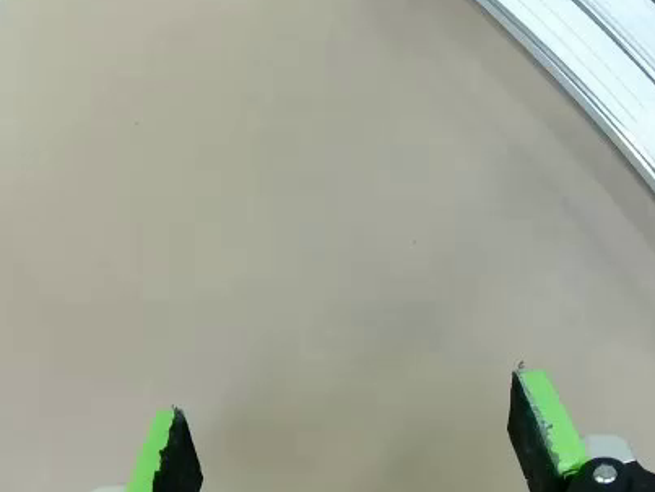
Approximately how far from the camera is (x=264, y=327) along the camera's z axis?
0.252 m

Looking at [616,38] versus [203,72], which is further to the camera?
[203,72]

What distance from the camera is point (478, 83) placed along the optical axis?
0.805 ft

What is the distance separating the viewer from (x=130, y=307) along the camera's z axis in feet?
0.862

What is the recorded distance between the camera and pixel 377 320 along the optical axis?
24.5 centimetres

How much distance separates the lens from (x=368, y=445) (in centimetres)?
24.1

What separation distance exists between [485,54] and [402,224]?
0.085m

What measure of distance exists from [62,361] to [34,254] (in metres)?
0.056

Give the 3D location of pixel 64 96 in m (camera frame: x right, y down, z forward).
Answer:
(-0.137, -0.078, 0.279)

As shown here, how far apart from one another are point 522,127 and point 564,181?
29 millimetres

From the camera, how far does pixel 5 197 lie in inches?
11.02

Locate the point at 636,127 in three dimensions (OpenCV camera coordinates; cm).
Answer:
(13.3, -5.0, 22.6)

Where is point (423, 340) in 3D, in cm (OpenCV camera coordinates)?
(4.0, 3.9, 24.1)

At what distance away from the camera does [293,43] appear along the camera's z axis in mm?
260

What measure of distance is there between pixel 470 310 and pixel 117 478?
0.597 ft

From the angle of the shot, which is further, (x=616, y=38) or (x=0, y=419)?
(x=0, y=419)

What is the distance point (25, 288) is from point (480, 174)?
0.745 feet

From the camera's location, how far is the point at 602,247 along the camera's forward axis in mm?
232

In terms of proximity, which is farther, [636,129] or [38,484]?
[38,484]

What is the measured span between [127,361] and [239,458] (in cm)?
6.9

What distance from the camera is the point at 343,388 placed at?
244 mm
